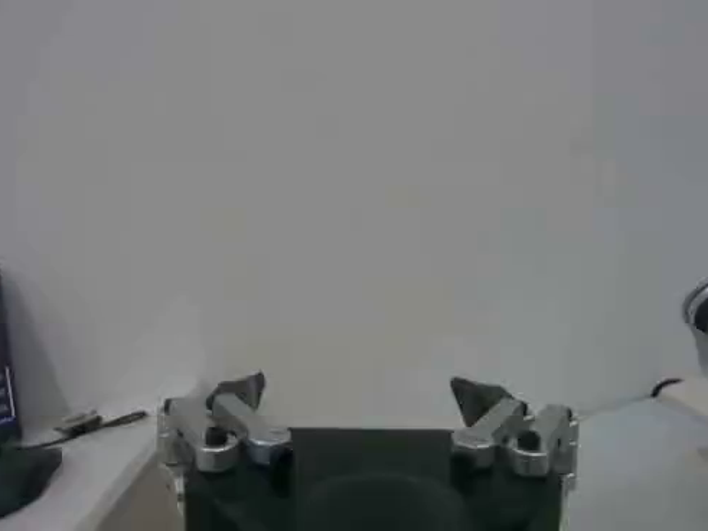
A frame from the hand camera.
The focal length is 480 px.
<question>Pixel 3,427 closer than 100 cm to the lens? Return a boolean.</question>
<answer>true</answer>
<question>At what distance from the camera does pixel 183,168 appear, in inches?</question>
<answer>25.8 in</answer>
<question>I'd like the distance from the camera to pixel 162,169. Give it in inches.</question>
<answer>25.8 in</answer>
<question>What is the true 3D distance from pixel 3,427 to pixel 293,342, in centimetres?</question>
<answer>40.6 cm</answer>
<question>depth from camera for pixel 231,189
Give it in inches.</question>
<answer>25.9 in</answer>
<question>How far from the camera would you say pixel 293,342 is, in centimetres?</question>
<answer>68.2 cm</answer>
